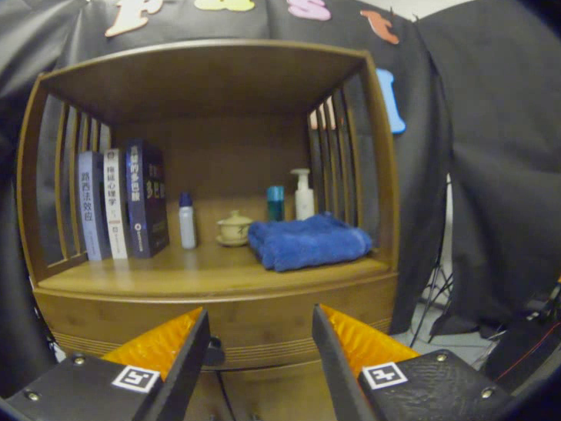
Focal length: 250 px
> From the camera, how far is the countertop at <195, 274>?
around 348 millimeters
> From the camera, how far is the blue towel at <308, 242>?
around 357 millimeters
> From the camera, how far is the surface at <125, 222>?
around 433 millimeters
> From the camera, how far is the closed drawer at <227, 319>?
around 270 millimeters
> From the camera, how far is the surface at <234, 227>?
around 515 millimeters
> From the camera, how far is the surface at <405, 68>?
around 788 millimeters
